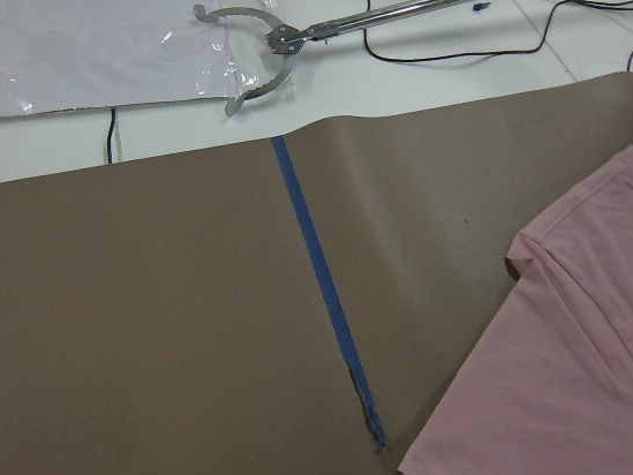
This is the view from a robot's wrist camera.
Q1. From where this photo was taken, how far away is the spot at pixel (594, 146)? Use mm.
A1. 471

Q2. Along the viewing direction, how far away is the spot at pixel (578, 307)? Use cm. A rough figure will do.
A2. 39

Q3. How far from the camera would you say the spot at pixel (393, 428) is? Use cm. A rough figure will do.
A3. 33

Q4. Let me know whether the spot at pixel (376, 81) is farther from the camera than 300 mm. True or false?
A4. True.

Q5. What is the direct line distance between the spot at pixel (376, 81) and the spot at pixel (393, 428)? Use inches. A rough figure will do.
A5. 17

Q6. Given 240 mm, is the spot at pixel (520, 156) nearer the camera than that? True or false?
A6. False.

